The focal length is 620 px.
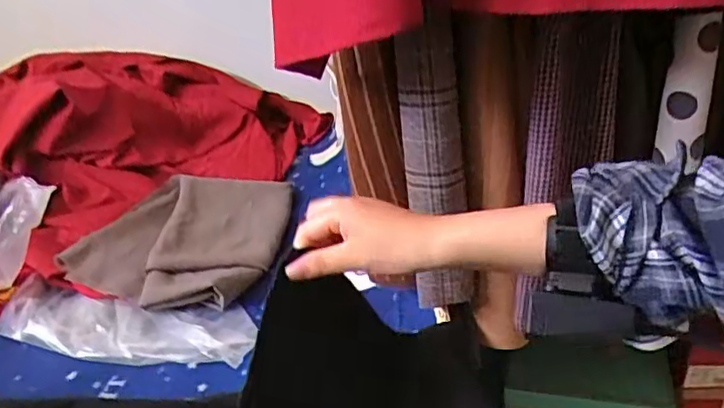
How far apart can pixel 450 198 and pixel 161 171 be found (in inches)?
22.89

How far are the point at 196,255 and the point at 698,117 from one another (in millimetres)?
617

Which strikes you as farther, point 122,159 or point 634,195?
point 122,159

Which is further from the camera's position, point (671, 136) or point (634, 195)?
point (671, 136)

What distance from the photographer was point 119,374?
693 mm

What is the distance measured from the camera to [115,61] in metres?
1.071

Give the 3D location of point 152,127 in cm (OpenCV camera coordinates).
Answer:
(-36.2, -13.2, 106.2)

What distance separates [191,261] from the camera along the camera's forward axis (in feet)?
2.701

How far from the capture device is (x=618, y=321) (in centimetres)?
41.2

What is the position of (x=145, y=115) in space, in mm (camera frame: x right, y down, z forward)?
(-370, -151, 1053)

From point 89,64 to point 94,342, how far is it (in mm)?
545

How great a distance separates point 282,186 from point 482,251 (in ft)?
1.957

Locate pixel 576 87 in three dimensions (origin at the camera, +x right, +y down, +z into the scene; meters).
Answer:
(0.193, -0.105, 0.555)

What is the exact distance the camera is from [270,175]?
98.7cm

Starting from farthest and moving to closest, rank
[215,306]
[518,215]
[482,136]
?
[215,306] > [482,136] > [518,215]

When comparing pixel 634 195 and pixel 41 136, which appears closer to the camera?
pixel 634 195

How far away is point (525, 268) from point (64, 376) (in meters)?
0.542

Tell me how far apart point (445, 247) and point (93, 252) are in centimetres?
54.7

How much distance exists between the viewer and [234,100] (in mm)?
1114

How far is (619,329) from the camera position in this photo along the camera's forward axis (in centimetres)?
41.6

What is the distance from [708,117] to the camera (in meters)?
0.572

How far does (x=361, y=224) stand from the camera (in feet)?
1.495

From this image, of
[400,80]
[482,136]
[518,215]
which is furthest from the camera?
[482,136]
